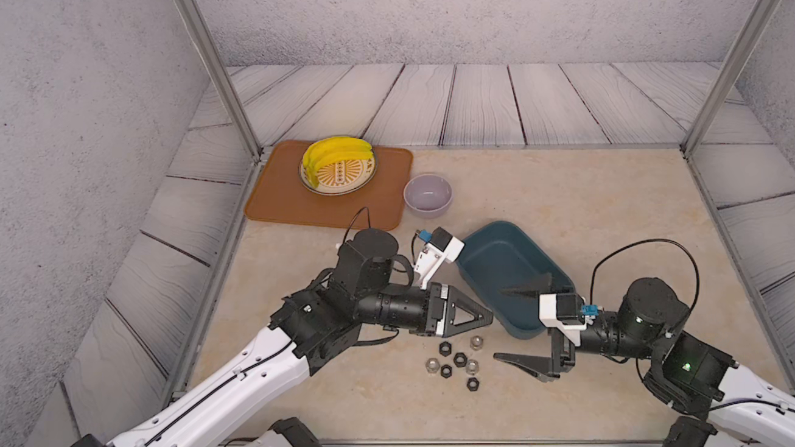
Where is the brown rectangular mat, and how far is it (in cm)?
(279, 190), 113.8 cm
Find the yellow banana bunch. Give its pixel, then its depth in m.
(322, 150), 1.151 m
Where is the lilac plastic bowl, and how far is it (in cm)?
(427, 195), 109.3 cm
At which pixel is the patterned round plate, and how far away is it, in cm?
(344, 178), 115.9 cm
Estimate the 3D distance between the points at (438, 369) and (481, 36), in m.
0.700
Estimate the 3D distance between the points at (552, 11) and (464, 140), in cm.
41.4
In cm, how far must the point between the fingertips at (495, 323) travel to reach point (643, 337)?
18.5
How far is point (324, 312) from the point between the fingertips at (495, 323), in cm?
23.2
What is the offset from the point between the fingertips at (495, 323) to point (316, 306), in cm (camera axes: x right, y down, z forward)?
-22.1, -4.7, -8.4
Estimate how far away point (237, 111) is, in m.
1.145
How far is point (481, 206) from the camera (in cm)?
111.2
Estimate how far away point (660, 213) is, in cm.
110.0
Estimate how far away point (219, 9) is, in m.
0.968
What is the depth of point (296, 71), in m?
1.089
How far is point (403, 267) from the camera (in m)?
0.550
